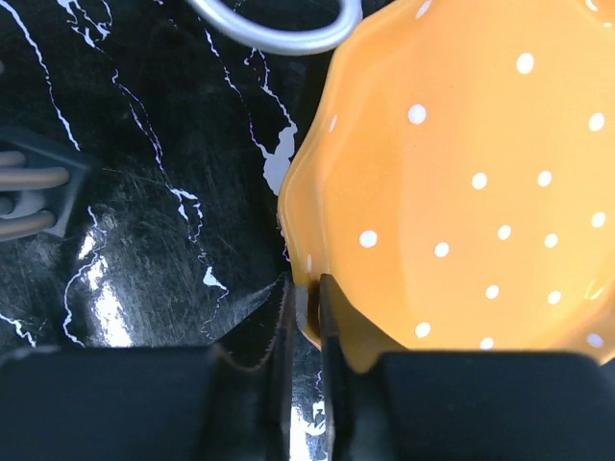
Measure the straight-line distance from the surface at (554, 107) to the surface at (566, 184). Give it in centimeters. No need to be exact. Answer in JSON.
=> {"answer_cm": 3}
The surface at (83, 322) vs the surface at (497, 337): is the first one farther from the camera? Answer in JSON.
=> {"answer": false}
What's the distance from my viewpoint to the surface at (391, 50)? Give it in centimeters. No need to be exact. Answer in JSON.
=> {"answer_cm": 13}
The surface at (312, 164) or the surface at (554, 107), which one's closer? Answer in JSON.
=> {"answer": "surface at (312, 164)"}
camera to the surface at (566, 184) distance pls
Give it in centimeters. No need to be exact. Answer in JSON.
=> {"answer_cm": 16}
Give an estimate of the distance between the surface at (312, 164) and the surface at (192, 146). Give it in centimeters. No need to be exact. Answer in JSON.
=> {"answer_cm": 4}
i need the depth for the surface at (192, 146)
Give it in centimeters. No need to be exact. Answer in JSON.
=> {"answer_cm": 14}
